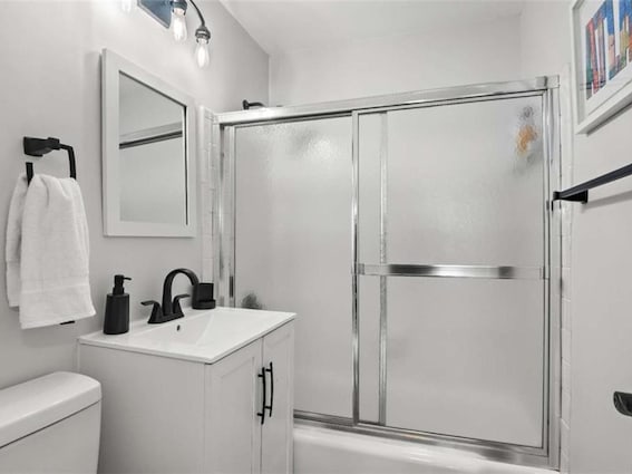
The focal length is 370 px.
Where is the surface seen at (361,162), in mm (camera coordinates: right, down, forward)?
(222, -364, 1788)

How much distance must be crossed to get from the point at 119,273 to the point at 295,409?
1.12 m

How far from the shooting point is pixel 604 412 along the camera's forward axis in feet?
3.49

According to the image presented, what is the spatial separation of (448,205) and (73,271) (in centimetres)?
145

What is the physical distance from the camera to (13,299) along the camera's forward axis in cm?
96

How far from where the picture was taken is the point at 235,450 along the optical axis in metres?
1.12

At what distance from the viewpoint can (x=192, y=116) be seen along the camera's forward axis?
175 cm

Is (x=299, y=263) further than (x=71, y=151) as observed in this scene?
Yes

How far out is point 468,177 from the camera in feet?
5.36

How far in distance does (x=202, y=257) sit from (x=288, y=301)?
0.50 m

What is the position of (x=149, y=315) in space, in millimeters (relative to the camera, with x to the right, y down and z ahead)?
(-670, 315, 1467)

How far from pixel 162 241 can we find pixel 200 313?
35 cm

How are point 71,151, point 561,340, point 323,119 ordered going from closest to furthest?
point 71,151 → point 561,340 → point 323,119

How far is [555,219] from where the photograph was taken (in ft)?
4.90

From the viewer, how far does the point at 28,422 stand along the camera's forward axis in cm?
81

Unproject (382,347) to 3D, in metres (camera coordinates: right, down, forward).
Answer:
(0.32, 0.53, 1.76)

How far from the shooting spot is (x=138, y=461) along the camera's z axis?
1044mm

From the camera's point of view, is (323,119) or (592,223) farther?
(323,119)

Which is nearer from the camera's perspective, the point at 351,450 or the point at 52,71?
the point at 52,71

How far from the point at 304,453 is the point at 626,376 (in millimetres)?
1267

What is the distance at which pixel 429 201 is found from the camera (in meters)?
1.69

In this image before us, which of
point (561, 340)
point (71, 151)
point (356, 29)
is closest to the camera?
point (71, 151)

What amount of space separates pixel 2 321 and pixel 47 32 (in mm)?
848
